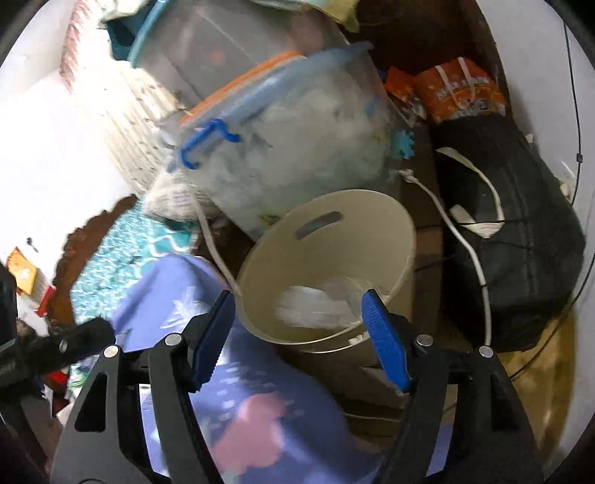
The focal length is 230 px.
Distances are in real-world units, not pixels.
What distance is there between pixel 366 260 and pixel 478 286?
0.23 metres

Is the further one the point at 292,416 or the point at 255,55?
the point at 255,55

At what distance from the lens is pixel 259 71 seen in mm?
253

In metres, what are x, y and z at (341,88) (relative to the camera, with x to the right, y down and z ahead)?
(0.060, -0.201, 0.255)

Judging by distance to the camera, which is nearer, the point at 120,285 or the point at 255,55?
the point at 255,55

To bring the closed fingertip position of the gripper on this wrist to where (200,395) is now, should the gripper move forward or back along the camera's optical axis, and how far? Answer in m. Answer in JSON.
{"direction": "forward", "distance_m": 0.024}

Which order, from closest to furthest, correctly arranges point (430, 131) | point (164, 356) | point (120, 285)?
1. point (164, 356)
2. point (430, 131)
3. point (120, 285)

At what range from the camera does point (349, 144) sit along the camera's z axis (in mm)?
298

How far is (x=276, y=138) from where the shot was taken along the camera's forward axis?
1.017ft

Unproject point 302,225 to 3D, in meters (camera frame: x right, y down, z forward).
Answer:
(0.007, -0.019, 0.327)

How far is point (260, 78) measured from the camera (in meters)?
0.25

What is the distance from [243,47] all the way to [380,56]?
0.80 metres

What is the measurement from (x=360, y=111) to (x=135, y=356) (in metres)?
0.35

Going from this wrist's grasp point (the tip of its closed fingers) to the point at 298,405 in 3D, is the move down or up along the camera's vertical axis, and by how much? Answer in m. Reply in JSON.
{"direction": "down", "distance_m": 0.094}

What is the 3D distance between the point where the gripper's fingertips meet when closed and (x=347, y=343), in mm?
72

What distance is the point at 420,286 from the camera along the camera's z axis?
353 millimetres

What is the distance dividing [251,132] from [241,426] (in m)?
0.35

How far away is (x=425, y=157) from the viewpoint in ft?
1.94

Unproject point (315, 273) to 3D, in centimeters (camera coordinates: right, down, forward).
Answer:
(2.7, 5.1, 34.1)

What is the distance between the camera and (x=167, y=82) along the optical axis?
34.7 centimetres

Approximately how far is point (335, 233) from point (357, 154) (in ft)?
0.40

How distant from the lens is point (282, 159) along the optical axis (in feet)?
1.11

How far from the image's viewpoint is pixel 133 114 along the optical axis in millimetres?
1214

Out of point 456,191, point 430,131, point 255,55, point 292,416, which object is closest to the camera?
point 292,416

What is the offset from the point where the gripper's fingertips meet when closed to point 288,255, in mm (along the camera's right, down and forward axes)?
(-14, -13, 194)

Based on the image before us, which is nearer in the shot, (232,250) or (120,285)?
(232,250)

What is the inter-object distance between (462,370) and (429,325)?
0.29m
